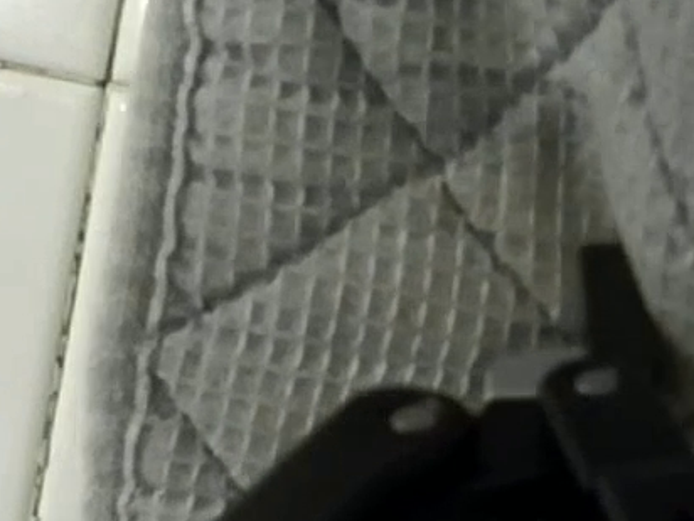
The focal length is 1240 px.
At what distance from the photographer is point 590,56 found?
141mm

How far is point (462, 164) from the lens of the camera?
156mm

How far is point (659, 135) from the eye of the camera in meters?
0.132

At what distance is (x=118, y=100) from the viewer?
0.798ft

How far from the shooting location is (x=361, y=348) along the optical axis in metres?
0.165

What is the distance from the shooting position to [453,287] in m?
0.161

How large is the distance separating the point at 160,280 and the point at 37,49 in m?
0.090

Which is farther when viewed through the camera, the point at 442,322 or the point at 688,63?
the point at 442,322

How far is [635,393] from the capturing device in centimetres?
12.3

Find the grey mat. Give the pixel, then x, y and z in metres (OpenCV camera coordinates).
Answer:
(484, 100), at (0.017, -0.020, 0.153)

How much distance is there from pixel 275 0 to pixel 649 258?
2.21 inches

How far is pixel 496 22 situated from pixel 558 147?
0.057 ft

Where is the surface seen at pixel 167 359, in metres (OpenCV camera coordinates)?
(-0.023, 0.013, 0.172)

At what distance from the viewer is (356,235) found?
16.1cm

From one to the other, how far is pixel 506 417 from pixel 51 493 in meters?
0.154

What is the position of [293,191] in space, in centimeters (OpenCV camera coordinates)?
(-0.6, -0.9, 16.1)

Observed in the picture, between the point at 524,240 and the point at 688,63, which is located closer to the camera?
the point at 688,63
